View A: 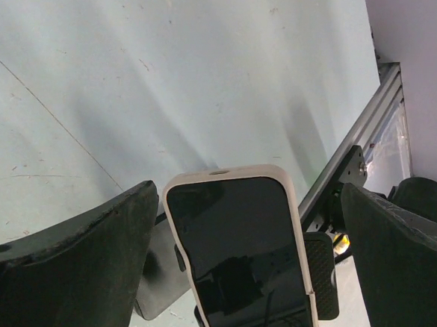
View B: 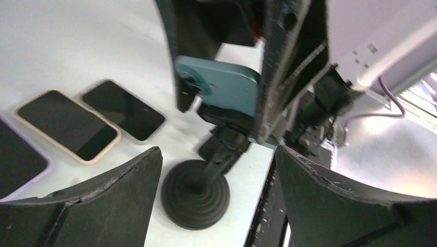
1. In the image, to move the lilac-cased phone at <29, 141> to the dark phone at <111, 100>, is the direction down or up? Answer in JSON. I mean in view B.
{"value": "up"}
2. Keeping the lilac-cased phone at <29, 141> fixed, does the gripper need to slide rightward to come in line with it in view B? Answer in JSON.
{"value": false}
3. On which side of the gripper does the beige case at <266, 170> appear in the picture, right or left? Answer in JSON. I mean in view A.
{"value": "right"}
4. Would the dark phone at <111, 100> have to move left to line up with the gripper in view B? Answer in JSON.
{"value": false}
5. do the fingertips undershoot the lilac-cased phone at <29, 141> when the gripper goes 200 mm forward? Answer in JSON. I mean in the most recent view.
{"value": false}
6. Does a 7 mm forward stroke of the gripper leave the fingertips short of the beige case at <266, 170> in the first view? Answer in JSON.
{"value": true}
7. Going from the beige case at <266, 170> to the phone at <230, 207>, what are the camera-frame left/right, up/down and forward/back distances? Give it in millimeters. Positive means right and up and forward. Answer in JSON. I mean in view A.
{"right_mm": -19, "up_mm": -21, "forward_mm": 10}
